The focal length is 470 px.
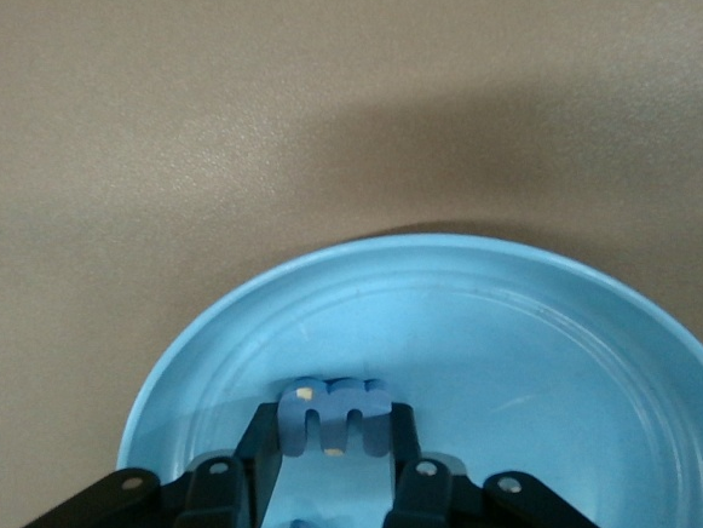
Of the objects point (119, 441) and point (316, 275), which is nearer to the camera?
point (316, 275)

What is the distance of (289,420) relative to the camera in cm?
14.6

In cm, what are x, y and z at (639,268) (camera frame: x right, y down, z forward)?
(9.0, 0.1, 14.4)

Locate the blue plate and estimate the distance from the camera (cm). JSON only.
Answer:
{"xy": [552, 351], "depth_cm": 14.5}

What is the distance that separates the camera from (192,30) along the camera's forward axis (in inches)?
5.63

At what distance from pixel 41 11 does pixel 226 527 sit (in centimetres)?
15.7

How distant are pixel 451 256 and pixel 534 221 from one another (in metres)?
0.034

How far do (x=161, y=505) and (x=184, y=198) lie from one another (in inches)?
3.57

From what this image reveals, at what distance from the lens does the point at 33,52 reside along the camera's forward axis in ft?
0.490

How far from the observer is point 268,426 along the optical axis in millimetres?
144

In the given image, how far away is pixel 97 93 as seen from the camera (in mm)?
150

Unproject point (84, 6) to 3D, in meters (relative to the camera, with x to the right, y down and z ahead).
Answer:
(-0.081, -0.078, 0.145)

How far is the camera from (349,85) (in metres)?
0.142

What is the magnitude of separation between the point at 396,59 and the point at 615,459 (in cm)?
14.5

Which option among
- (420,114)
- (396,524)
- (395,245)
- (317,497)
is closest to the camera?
(396,524)

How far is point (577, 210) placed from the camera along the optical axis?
142mm

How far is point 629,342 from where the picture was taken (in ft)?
0.436

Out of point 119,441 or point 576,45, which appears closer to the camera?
point 576,45
